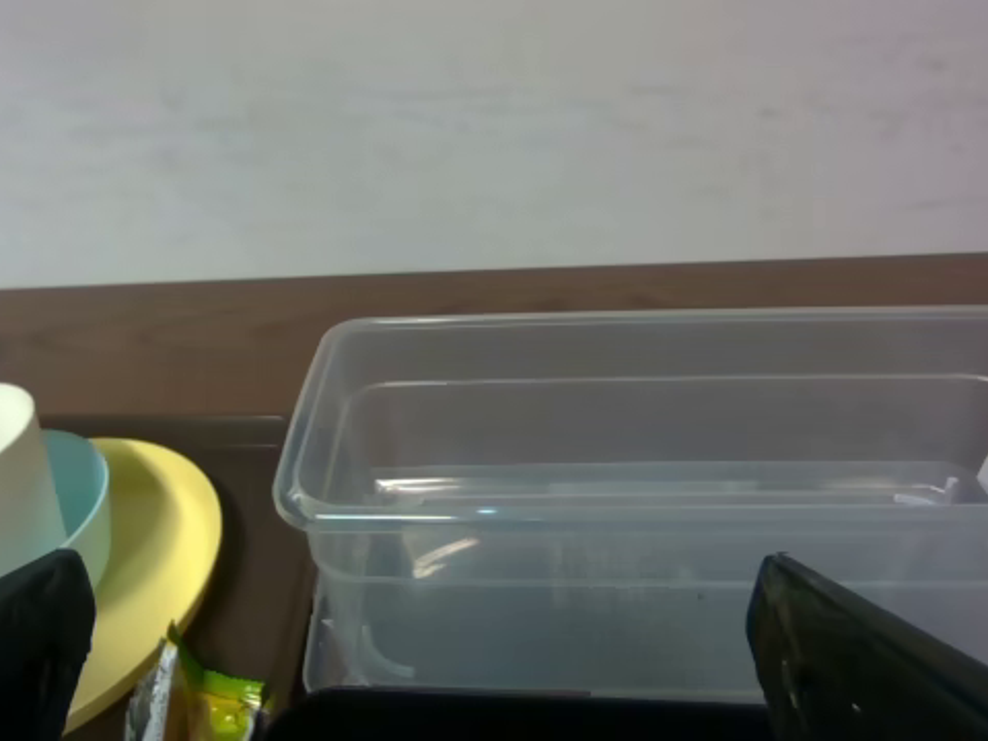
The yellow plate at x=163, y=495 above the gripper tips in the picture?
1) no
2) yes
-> 2)
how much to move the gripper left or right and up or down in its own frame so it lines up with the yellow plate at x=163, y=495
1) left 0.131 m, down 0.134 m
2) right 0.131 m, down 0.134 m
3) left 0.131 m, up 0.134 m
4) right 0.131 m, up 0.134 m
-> 1)
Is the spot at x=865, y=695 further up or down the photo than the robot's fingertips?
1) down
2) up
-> 1)
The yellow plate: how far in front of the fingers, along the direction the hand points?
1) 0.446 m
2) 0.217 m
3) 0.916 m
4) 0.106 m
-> 2)
